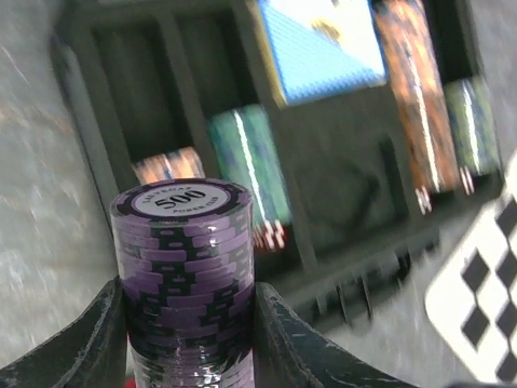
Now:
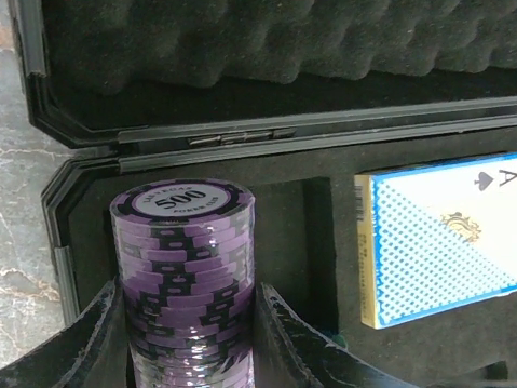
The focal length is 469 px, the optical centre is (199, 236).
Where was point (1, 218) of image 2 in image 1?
[20, 74]
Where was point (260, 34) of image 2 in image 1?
out of view
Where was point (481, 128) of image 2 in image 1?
out of view
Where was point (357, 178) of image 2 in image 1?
[249, 3]
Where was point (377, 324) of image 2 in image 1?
[284, 97]
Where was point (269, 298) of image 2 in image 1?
on the gripper
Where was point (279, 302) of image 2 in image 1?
on the gripper
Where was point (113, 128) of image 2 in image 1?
out of view
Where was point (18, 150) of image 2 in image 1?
[25, 27]
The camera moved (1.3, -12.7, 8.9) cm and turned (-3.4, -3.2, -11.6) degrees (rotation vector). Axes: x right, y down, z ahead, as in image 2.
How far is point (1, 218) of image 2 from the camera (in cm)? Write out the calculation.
In image 1: (20, 74)
Lens distortion: small
Corrected for the turn = (20, 74) rotated by (3.4, 3.2, 11.6) degrees = (84, 15)
Shift in y = 15 - 218 = -203 px
Pixels from centre = 15 - 236 = -221 px
Depth = (focal length * move down - pixels from centre * move ahead) / shift = (469 * (-12.7) - (-221) * 8.9) / (-203) = (-5956.3 - (-1966.9)) / (-203) = -3989.4 / (-203) = 19.7 cm
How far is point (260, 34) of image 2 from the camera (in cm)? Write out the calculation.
In image 1: out of view, so can't triangulate
Depth by eye ≈ 16.1 cm
